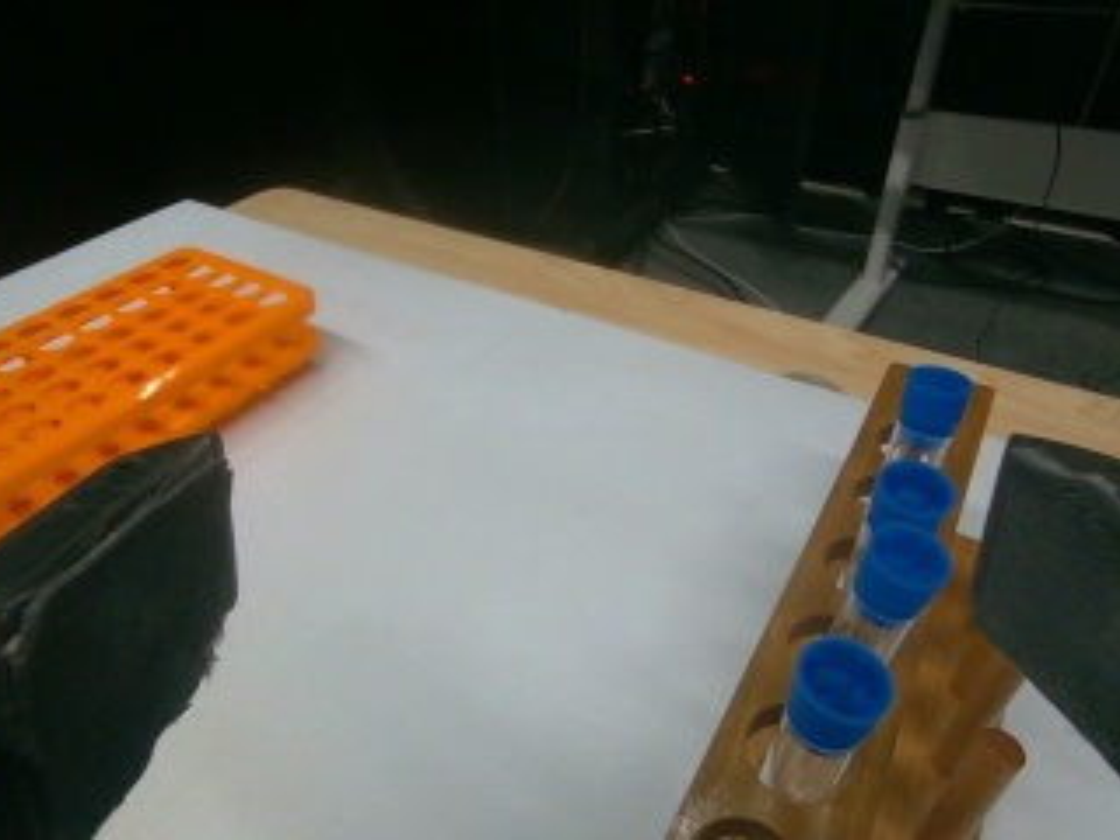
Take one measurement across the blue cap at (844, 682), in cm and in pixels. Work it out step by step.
Real span ≈ 2.0 cm
Opposite edges: (795, 732), (874, 653)
Span in the image = √((874 - 795)² + (732 - 653)²) = 112 px
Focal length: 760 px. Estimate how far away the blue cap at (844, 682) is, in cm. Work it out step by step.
Distance from the camera = focal length · real span / span in the image = 760 · 2.0 / 112 = 13.6 cm
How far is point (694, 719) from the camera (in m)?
0.262
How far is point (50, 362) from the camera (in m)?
0.381
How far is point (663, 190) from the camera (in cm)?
196.5
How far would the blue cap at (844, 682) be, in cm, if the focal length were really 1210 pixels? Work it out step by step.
Distance from the camera = focal length · real span / span in the image = 1210 · 2.0 / 112 = 21.6 cm
